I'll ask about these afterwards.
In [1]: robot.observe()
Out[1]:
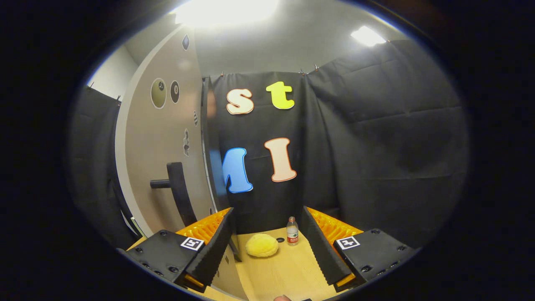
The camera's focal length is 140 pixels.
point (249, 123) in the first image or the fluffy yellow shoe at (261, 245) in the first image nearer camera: the fluffy yellow shoe at (261, 245) in the first image
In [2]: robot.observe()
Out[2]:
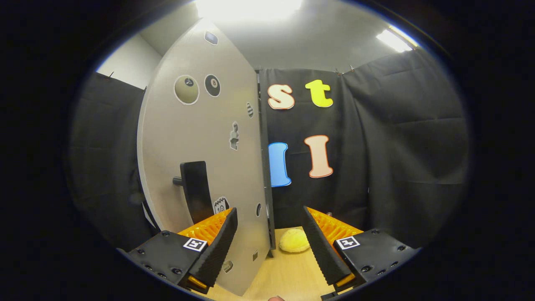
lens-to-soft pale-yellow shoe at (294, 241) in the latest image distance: 528 mm
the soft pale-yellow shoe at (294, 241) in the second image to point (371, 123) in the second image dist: 917 mm
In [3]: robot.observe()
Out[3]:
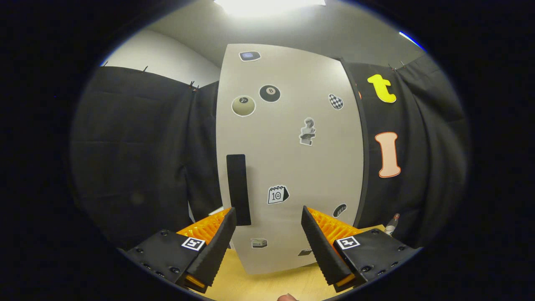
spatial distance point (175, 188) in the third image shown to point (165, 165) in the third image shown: 194 mm
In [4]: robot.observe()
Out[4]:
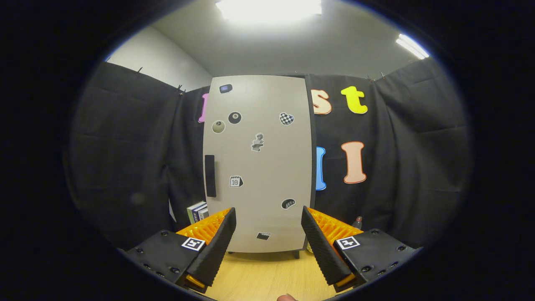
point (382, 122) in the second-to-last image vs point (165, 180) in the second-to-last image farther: point (165, 180) in the second-to-last image
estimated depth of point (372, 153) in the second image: 705 mm
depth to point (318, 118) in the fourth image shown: 843 mm
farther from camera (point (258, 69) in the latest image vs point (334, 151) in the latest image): point (258, 69) in the latest image
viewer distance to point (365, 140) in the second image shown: 755 mm
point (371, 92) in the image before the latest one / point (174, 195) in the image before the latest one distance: 1558 mm
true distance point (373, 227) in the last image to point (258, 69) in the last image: 2976 mm
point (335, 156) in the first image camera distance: 789 mm
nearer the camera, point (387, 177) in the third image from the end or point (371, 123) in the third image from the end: point (387, 177) in the third image from the end
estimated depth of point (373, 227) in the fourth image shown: 653 mm
